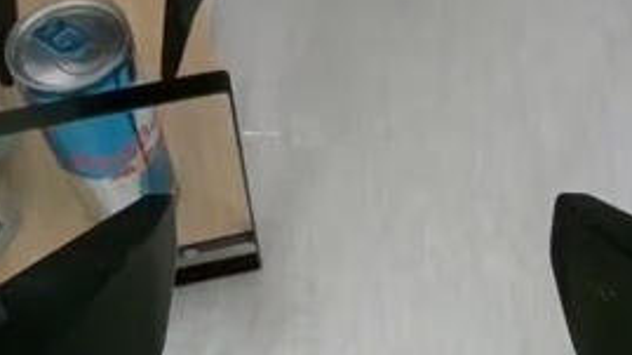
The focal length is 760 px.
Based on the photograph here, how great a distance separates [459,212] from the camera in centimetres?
46.7

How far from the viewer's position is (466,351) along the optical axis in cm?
42.5

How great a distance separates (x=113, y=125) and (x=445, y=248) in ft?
0.708

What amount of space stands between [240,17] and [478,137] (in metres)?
0.191

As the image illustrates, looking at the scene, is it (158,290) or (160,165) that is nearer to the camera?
(158,290)

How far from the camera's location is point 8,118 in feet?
0.938

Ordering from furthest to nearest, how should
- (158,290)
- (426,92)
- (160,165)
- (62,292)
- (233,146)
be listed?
(426,92), (233,146), (160,165), (158,290), (62,292)

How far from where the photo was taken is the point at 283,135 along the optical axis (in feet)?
1.629

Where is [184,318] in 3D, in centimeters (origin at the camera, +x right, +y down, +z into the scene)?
(-7.4, 7.8, 43.4)

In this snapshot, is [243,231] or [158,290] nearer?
[158,290]

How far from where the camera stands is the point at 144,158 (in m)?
0.374

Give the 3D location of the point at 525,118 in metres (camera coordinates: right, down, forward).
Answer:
(0.136, -0.039, 0.501)

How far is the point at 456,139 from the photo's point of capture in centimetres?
49.4

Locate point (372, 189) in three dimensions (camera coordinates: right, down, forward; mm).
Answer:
(34, 6, 476)

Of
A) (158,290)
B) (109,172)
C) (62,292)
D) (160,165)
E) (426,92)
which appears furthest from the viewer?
(426,92)

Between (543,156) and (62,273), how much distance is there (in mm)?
444

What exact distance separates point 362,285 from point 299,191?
0.235 feet

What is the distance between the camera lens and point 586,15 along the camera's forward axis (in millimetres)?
547

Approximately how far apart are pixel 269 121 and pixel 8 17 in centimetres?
21.6

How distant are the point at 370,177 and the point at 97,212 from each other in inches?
6.64

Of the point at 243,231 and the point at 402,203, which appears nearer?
the point at 243,231

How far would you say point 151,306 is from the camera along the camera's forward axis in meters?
0.094

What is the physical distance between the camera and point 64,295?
0.244 ft
